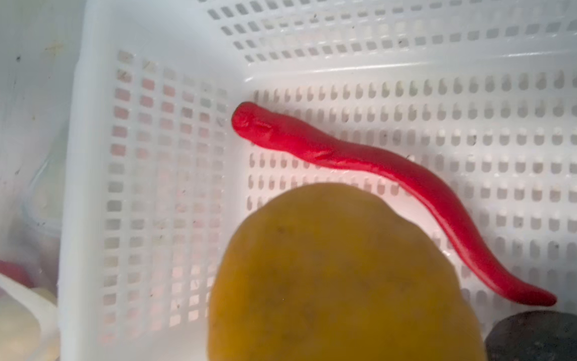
Prompt: Of the two, point <126, 154> and point <535, 167>, which is closest to the camera?
Response: point <535, 167>

Prompt: Tell me the distance between the camera and point <337, 146>.
Response: 231 millimeters

Prompt: Give me the range from the camera to point <239, 94>.
Response: 297 millimeters

Prompt: How much farther away does point <164, 283> sit than point <462, 131>?
Response: 47 millimeters

Prompt: Tell me the distance between the camera and point <68, 15>.
Response: 408 millimeters

